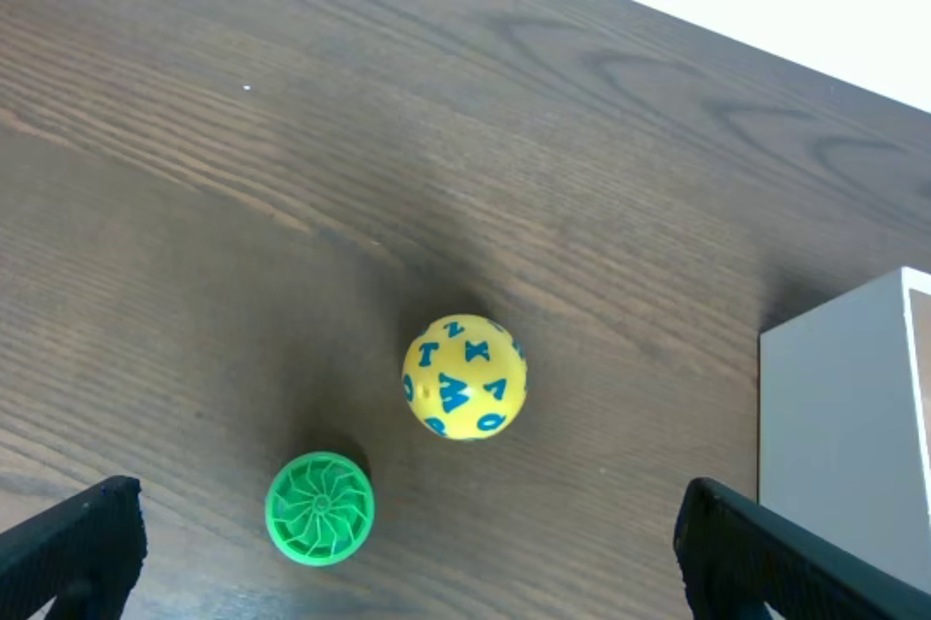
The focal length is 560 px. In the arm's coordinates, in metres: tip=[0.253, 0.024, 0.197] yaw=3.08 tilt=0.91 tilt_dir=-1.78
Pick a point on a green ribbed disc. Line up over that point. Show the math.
Green ribbed disc: at (319, 507)
Spot straight below the gripper: (326, 549)
Gap right in the image ~ -0.004 m
Gap up in the image ~ 0.019 m
Image right, in the arm's axes = (cos(yaw), sin(yaw)) = (cos(3.08), sin(3.08)) = (-0.998, 0.062)
Image up, in the arm's axes = (-sin(yaw), cos(yaw)) = (-0.062, -0.998)
Move = gap right * image right + gap up * image up = -0.004 * (-0.998, 0.062) + 0.019 * (-0.062, -0.998) = (0.003, -0.019) m
New position = tip + move = (0.253, 0.024) + (0.003, -0.019) = (0.256, 0.005) m
Length of the move = sqrt(0.003**2 + (-0.019)**2) = 0.019 m
Lined up before moving (within 0.02 m)? 0.019 < 0.02, so yes
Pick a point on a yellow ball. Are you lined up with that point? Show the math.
Yellow ball: at (464, 369)
Spot straight below the gripper: (326, 549)
Gap right in the image ~ 0.057 m
Gap up in the image ~ 0.079 m
Image right, in the arm's axes = (cos(yaw), sin(yaw)) = (cos(3.08), sin(3.08)) = (-0.998, 0.062)
Image up, in the arm's axes = (-sin(yaw), cos(yaw)) = (-0.062, -0.998)
Move = gap right * image right + gap up * image up = 0.057 * (-0.998, 0.062) + 0.079 * (-0.062, -0.998) = (-0.062, -0.075) m
New position = tip + move = (0.253, 0.024) + (-0.062, -0.075) = (0.191, -0.051) m
Length of the move = sqrt((-0.062)**2 + (-0.075)**2) = 0.097 m
Lined up (within 0.02 m)? 0.097 >= 0.02, so no
